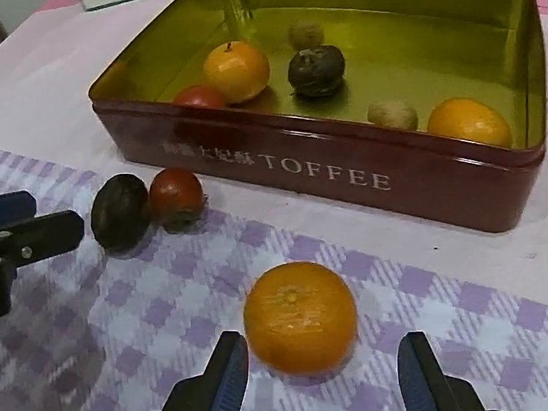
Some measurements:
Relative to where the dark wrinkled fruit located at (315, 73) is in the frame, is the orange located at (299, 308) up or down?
Down.

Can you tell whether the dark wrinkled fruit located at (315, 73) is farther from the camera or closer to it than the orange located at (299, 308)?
Farther.

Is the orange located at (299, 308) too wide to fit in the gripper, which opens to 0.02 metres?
Yes.

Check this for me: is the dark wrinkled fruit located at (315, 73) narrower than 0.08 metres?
Yes.

